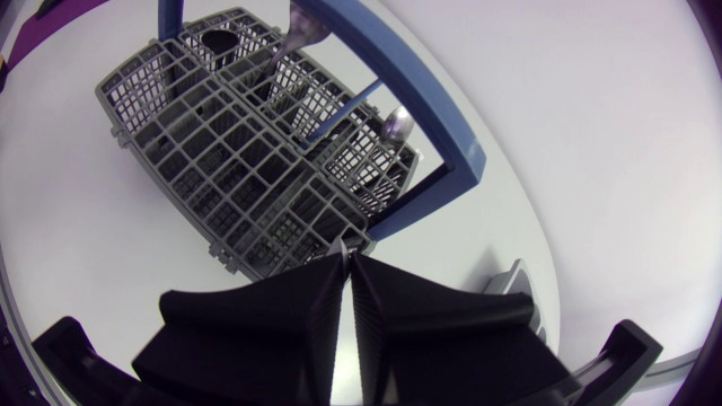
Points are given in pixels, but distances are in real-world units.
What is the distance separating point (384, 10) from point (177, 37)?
538mm

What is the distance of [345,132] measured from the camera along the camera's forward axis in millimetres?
181

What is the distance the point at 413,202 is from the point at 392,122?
0.08 meters

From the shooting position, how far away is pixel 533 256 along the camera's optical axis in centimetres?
45.5

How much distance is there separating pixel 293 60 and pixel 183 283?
22.3 cm

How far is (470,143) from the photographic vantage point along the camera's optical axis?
85mm

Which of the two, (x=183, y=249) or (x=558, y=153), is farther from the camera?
(x=558, y=153)

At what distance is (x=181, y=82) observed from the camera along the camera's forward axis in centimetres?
13.3

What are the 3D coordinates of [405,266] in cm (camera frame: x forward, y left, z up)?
(30.3, -6.8, -9.5)

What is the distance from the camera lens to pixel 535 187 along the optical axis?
0.51m

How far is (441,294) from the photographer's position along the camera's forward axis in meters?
0.05

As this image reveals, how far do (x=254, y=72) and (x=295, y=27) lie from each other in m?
0.05

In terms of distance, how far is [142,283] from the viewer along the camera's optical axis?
17.1cm

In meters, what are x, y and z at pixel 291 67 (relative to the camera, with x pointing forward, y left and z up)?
(0.177, 0.045, 0.094)

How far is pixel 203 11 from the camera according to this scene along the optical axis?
0.964ft

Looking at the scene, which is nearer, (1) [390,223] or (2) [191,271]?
(1) [390,223]

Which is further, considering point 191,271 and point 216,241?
point 191,271

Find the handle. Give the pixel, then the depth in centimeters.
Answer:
(384,78), 7.7 centimeters
